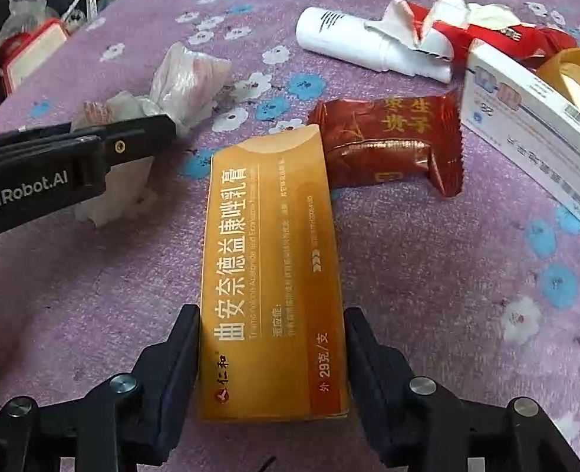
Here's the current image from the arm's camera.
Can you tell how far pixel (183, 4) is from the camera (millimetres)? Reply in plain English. Pixel (183, 4) is at a depth of 293 mm.
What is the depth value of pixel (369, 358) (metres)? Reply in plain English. The z-distance from the camera to pixel (369, 358) is 0.090 m.
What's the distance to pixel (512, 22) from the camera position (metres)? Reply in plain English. The z-distance from the camera to pixel (512, 22) is 0.137 m.
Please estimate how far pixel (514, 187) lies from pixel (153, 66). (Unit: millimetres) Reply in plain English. A string stretched from pixel (514, 187) to pixel (153, 66) would measure 253 mm.
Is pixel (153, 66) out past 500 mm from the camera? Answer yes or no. no
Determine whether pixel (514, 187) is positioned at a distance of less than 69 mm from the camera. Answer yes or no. no
